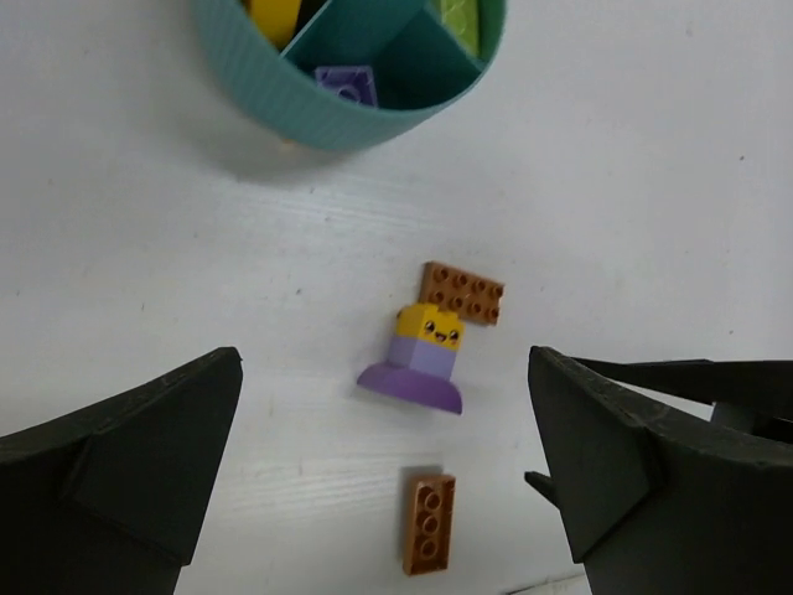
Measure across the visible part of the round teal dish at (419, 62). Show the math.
Real span ≈ 13.5 cm
Opposite edges: (217, 75), (482, 75)
Span in pixels = 482 − 217 = 265 px
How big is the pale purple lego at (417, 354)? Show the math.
Real span ≈ 4.3 cm
Opposite edges: (389, 347), (452, 364)
Span in pixels = √((452 − 389)² + (364 − 347)²) = 65 px
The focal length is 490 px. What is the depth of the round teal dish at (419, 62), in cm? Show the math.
Distance = focal length × real span / span in pixels = 490 × 13.5 / 265 = 25.0 cm
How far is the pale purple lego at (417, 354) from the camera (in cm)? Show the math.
Distance = focal length × real span / span in pixels = 490 × 4.3 / 65 = 32.4 cm
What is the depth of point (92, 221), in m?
0.25
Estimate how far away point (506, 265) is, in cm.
37.2
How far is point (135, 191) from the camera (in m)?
0.26
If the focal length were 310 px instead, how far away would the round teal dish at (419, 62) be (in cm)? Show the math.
Distance = focal length × real span / span in pixels = 310 × 13.5 / 265 = 15.8 cm
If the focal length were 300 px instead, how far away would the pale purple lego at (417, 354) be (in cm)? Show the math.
Distance = focal length × real span / span in pixels = 300 × 4.3 / 65 = 19.8 cm
